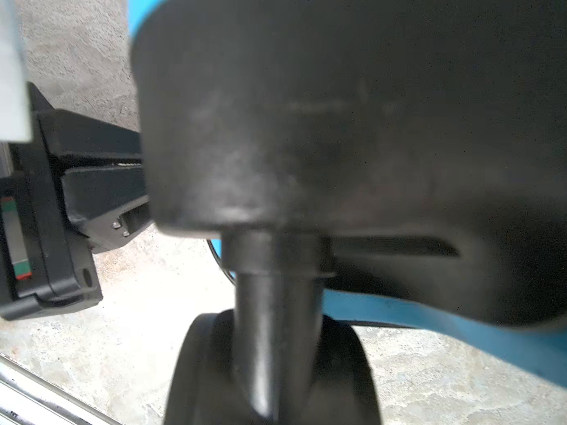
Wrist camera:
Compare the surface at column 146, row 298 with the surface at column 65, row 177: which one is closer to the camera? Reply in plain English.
Comparing the surface at column 146, row 298 and the surface at column 65, row 177, the smaller distance from the camera belongs to the surface at column 65, row 177.

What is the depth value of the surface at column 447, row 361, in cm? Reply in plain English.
From the lens, the surface at column 447, row 361 is about 26 centimetres away.

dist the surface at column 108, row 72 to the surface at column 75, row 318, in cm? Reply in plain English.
A string stretched from the surface at column 108, row 72 to the surface at column 75, row 318 would measure 23 centimetres.

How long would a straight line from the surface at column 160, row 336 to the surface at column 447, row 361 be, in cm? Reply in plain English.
The actual distance between the surface at column 160, row 336 and the surface at column 447, row 361 is close to 28 centimetres.

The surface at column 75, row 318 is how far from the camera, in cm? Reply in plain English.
Relative to the camera, the surface at column 75, row 318 sits at a depth of 26 centimetres.

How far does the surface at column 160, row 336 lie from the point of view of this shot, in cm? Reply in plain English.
As far as I can tell, the surface at column 160, row 336 is 26 centimetres from the camera.

